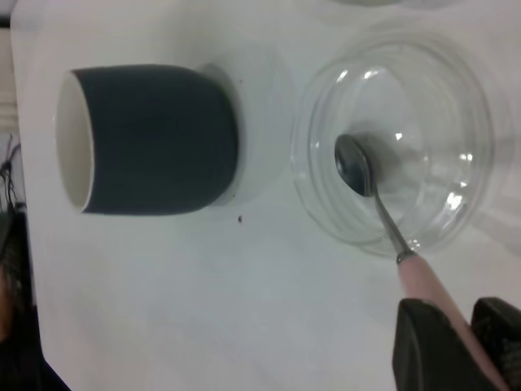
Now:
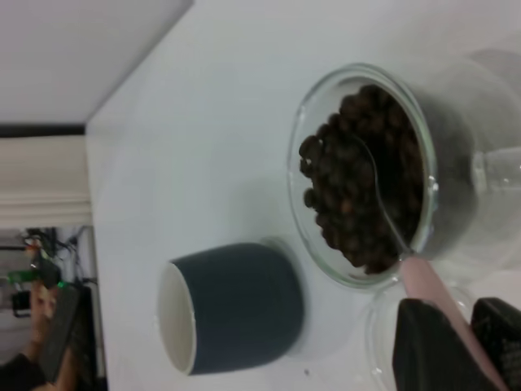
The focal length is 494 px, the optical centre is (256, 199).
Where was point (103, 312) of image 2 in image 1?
[31, 224]
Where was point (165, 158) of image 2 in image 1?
[89, 16]
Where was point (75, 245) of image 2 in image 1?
[9, 170]
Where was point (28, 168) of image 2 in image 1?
out of view
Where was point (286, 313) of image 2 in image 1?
[215, 142]
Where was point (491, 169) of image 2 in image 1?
out of view
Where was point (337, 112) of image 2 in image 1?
out of view
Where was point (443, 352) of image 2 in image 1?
on the gripper
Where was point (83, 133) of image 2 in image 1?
[8, 23]
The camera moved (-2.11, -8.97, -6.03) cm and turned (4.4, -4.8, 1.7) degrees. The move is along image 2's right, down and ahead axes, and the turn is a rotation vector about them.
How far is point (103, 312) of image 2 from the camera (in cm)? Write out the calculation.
Same point in image 1: (31, 224)
Lens distortion: small
Without the rotation = (31, 224) rotated by (-4.4, 4.8, -1.7) degrees = (79, 267)
Parallax in y = 267 − 312 = -45 px
Pixels from centre = 267 − 199 = 68 px
Depth = (focal length × move down − pixels from centre × move ahead) / parallax = (494 × (-8.97) − 68 × (-6.03)) / (-45) = (-4431.18 − (-410.04)) / (-45) = -4021.14 / (-45) = 89.4 cm
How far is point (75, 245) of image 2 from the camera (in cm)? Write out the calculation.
Same point in image 1: (9, 170)
Lens distortion: small
Without the rotation = (9, 170) rotated by (-4.4, 4.8, -1.7) degrees = (59, 215)
Parallax in y = 215 − 245 = -30 px
Pixels from centre = 215 − 199 = 16 px
Depth = (focal length × move down − pixels from centre × move ahead) / parallax = (494 × (-8.97) − 16 × (-6.03)) / (-30) = (-4431.18 − (-96.48)) / (-30) = -4334.7 / (-30) = 144.5 cm
